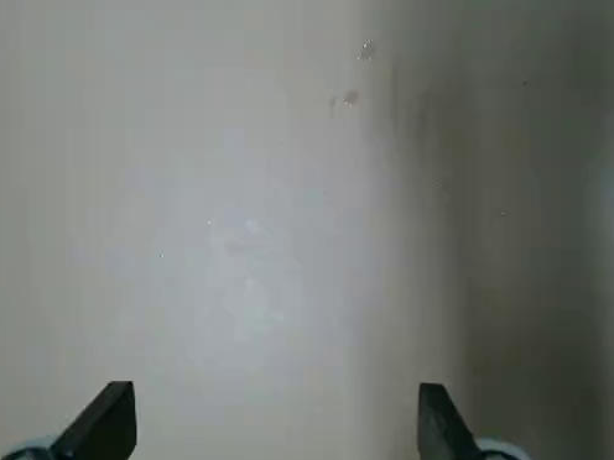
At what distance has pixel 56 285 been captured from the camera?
0.612 meters

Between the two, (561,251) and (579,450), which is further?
(579,450)

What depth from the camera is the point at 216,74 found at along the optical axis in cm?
54.8

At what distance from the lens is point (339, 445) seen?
0.639 meters

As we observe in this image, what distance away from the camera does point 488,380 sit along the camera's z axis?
0.608 m

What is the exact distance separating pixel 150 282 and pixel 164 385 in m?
0.143

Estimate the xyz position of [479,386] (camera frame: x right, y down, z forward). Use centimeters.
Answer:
(22.1, 20.1, 61.1)

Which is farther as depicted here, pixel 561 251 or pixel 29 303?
pixel 29 303

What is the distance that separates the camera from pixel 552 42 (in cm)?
52.2

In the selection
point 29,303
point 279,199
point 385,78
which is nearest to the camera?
point 385,78

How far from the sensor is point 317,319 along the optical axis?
0.603 m

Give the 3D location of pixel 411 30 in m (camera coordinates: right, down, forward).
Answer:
(0.115, -0.220, 0.527)

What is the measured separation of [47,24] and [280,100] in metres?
0.280

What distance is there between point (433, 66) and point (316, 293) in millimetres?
298

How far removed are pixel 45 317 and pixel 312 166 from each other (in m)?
0.401

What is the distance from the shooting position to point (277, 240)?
585mm

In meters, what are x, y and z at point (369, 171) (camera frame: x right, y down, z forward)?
(0.073, -0.068, 0.561)

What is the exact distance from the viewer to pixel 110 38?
54.6 centimetres

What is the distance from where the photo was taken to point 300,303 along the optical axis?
0.600 metres

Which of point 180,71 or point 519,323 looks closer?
point 180,71

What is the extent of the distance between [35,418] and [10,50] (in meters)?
0.483

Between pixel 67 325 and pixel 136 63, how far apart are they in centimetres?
34.6

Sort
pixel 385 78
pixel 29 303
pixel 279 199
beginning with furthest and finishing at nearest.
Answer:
1. pixel 29 303
2. pixel 279 199
3. pixel 385 78
